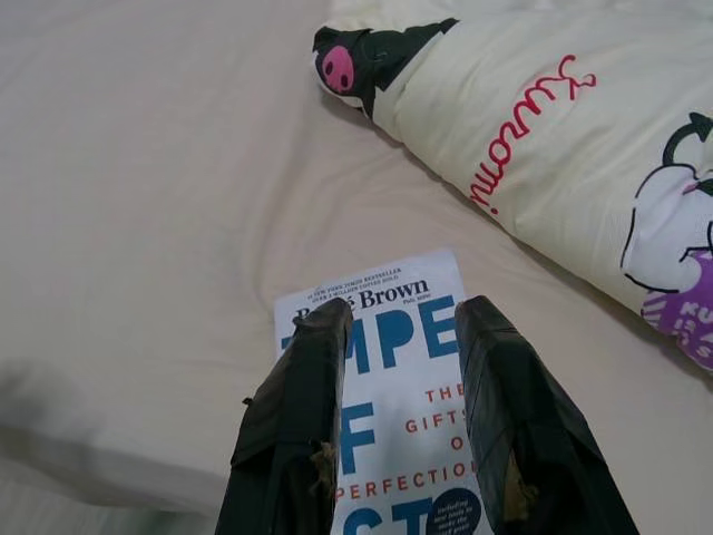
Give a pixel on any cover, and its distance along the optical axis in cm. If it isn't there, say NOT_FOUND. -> (383,336), 31.2 cm
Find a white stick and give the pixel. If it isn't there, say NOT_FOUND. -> NOT_FOUND
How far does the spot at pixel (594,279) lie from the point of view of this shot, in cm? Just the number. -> 30.9
